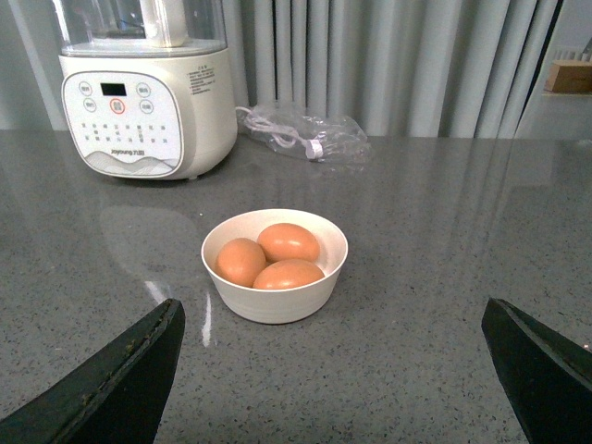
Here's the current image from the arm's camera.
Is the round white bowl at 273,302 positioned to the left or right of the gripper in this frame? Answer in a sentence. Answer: Relative to my fingers, the round white bowl at 273,302 is on my left.
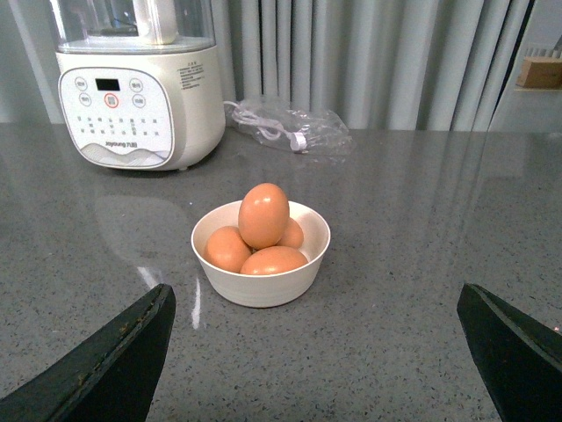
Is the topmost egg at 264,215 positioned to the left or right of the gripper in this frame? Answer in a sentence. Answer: Relative to my fingers, the topmost egg at 264,215 is on my left.
